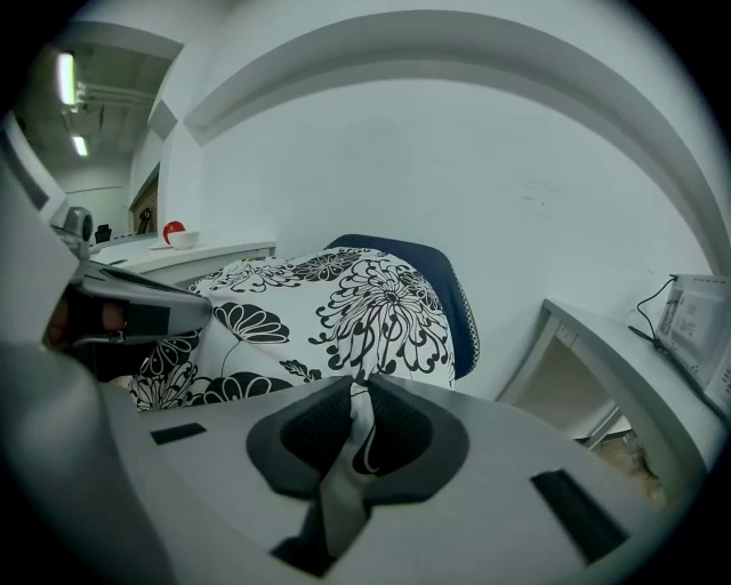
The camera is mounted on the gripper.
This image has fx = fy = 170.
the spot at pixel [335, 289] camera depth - 16 centimeters
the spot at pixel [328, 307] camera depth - 15 centimeters
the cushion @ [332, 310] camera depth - 14 centimeters
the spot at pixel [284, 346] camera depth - 12 centimeters
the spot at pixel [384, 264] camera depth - 18 centimeters
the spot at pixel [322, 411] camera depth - 7 centimeters
